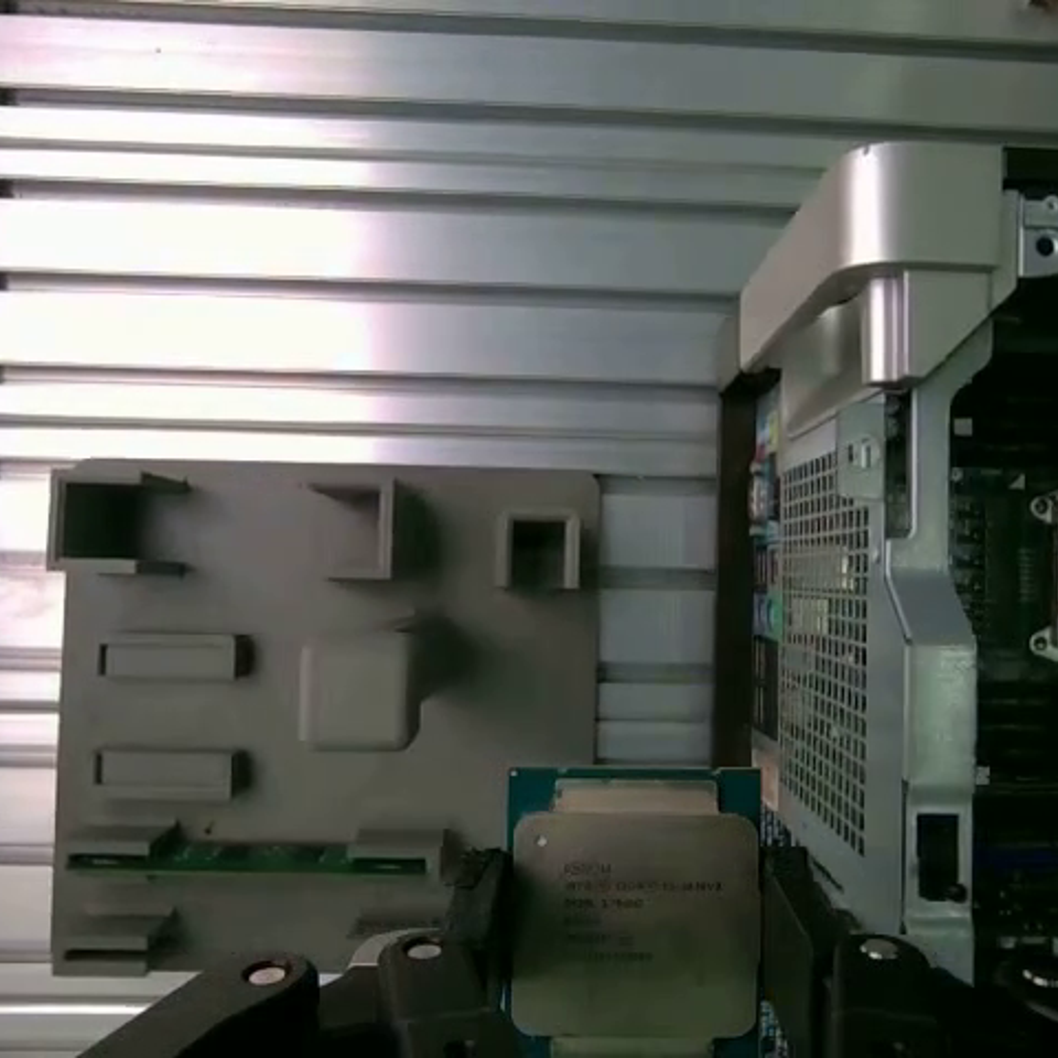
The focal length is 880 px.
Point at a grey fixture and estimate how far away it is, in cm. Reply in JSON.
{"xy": [320, 704], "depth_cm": 21.9}
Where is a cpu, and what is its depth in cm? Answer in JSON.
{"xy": [635, 926], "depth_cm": 14.9}
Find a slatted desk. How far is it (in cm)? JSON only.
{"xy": [320, 265], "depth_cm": 36.9}
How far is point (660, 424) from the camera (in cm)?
37.3
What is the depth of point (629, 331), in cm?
37.3
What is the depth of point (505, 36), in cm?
37.5
